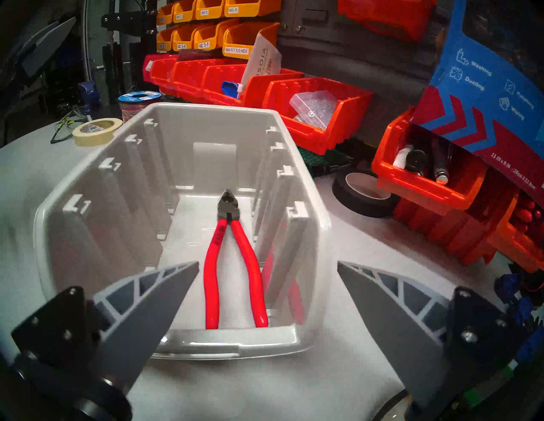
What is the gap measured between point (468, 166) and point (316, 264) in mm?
204

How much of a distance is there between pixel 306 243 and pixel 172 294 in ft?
0.238

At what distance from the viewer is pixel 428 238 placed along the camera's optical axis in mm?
284

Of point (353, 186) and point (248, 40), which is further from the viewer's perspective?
point (248, 40)

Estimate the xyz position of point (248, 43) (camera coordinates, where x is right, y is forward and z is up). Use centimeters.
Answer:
(-4.1, 40.5, 35.7)

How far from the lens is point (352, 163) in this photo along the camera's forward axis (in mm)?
419

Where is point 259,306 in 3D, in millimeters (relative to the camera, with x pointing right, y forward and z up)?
(-7, 162, -79)

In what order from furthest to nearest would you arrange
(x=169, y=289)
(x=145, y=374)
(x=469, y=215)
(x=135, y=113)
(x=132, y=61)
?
1. (x=132, y=61)
2. (x=135, y=113)
3. (x=469, y=215)
4. (x=145, y=374)
5. (x=169, y=289)

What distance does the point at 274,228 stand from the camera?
0.176 m

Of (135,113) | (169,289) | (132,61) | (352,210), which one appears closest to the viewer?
(169,289)

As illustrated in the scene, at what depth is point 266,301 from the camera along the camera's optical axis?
172 millimetres

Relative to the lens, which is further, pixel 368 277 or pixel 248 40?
pixel 248 40

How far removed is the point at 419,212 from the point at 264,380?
0.289 meters

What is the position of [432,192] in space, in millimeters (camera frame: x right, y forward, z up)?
(161, 184, 15)

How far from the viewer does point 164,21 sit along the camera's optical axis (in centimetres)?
45.3

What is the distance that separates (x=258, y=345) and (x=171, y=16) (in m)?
0.700

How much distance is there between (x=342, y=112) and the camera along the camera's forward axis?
0.226 m

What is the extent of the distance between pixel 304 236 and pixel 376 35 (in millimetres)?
371

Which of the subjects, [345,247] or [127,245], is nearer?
[127,245]

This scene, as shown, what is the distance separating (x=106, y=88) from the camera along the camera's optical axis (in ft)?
1.772

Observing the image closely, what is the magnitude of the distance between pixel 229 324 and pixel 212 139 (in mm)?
209

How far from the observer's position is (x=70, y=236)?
100 millimetres

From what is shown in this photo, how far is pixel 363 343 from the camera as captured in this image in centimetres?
17.0
